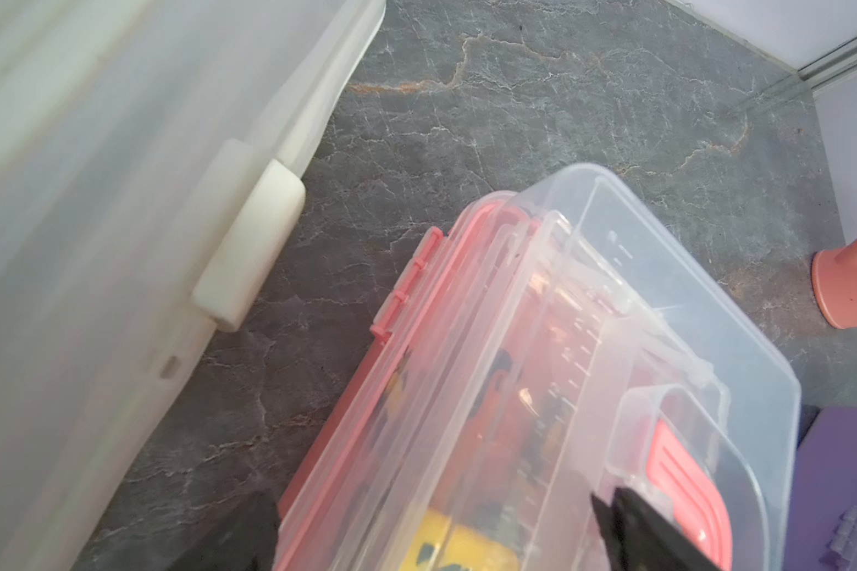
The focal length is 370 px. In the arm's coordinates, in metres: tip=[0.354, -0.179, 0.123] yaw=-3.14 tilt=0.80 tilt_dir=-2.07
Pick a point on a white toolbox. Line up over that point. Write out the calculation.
White toolbox: pixel (72, 205)
Going straight down, the gripper lands at: (337, 451)
Error right in the picture: about -0.077 m
Error up in the picture: about 0.059 m
Picture right, in the arm's axes = (cos(yaw), sin(yaw)) = (cos(-3.14), sin(-3.14)) = (-1.000, -0.002)
Picture up, in the arm's axes = (-sin(yaw), cos(yaw)) = (0.002, -1.000)
Move = error right * picture right + error up * picture up = -0.077 * (-1.000, -0.002) + 0.059 * (0.002, -1.000) = (0.077, -0.059) m
New position = tip + move = (0.354, -0.179) + (0.077, -0.059) = (0.431, -0.238) m
Length of the move = sqrt(0.077^2 + (-0.059)^2) = 0.097 m
Lined up before the move (within 0.02 m)? 0.097 >= 0.02, so no
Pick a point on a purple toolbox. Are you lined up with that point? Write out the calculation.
Purple toolbox: pixel (843, 474)
Going straight down, the gripper lands at: (337, 451)
Error right in the picture: about 0.421 m
Error up in the picture: about -0.038 m
Picture right, in the arm's axes = (cos(yaw), sin(yaw)) = (cos(-3.14), sin(-3.14)) = (-1.000, -0.002)
Picture up, in the arm's axes = (-sin(yaw), cos(yaw)) = (0.002, -1.000)
Move = error right * picture right + error up * picture up = 0.421 * (-1.000, -0.002) + (-0.038) * (0.002, -1.000) = (-0.421, 0.037) m
New position = tip + move = (0.354, -0.179) + (-0.421, 0.037) = (-0.067, -0.142) m
Length of the move = sqrt((-0.421)^2 + 0.037^2) = 0.423 m
Lined up (within 0.02 m)? 0.423 >= 0.02, so no
